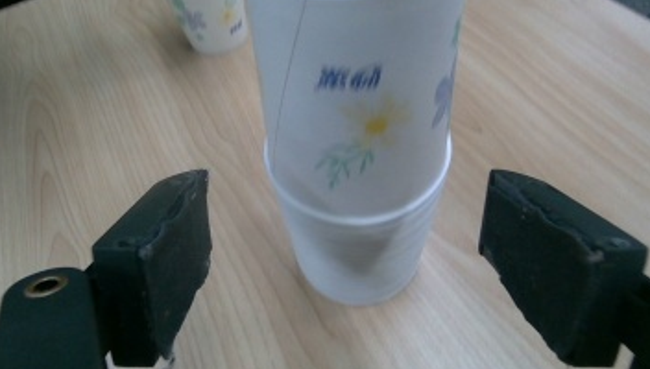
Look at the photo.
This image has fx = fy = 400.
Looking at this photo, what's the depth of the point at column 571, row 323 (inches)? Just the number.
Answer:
2.9
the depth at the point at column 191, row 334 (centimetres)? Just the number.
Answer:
22.0
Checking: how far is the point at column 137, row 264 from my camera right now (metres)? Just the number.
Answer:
0.066
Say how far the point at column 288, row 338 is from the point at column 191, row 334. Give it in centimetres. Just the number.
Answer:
5.5
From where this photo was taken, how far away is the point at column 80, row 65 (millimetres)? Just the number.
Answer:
350
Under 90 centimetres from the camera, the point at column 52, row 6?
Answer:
yes
